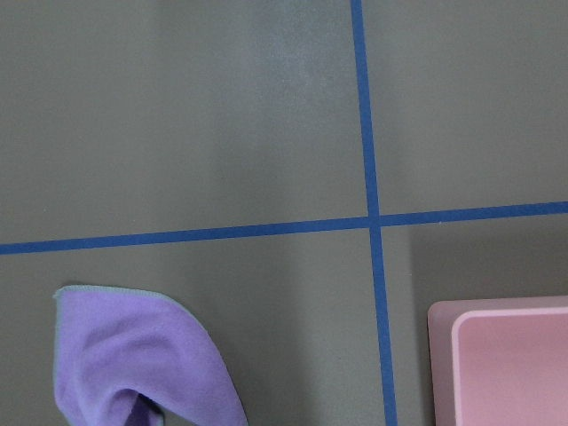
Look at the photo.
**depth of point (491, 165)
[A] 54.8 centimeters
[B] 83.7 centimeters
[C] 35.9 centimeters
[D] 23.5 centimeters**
[C] 35.9 centimeters

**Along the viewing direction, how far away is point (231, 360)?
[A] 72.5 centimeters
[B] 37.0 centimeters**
[B] 37.0 centimeters

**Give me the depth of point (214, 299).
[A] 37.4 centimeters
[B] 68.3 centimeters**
[A] 37.4 centimeters

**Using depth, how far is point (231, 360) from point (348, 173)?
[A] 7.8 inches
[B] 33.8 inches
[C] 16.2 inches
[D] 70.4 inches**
[A] 7.8 inches

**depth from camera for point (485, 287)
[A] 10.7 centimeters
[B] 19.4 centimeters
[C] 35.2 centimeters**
[C] 35.2 centimeters

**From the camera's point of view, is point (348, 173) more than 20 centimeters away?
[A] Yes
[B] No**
[A] Yes

